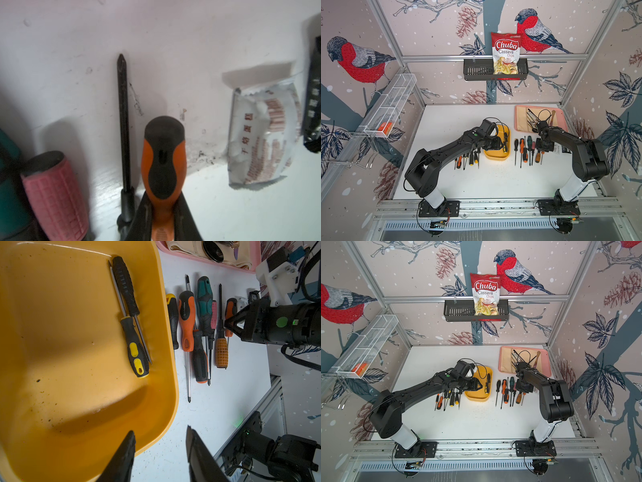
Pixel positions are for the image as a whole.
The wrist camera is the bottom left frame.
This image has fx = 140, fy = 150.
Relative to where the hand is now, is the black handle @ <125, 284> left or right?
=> left
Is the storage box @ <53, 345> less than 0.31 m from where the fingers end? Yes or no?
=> yes
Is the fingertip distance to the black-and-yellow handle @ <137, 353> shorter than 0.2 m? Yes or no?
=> yes
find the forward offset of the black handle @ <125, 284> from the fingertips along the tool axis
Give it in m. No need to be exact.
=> 0.14 m
